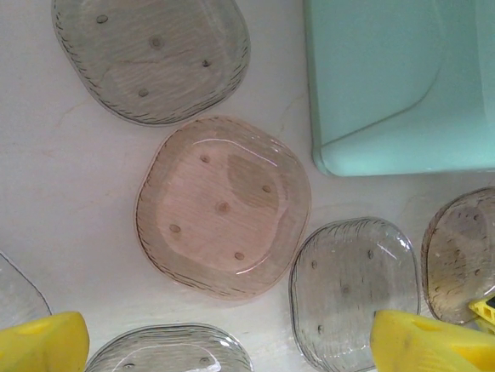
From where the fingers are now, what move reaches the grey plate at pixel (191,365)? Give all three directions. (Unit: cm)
2.9 cm to the left, then 17.0 cm down, then 12.3 cm forward

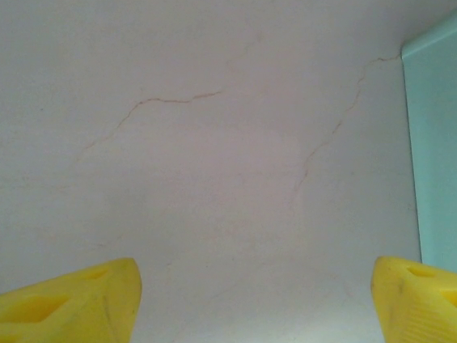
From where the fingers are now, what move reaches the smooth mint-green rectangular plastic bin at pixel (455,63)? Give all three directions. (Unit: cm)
18.7 cm to the right, then 2.3 cm up, then 23.2 cm forward

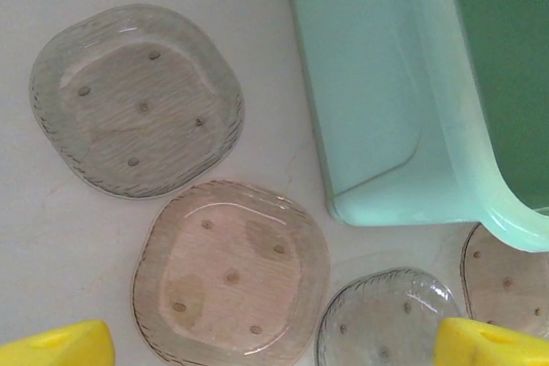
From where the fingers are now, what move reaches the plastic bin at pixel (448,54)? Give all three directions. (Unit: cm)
7.6 cm to the right, then 5.0 cm up, then 11.2 cm forward

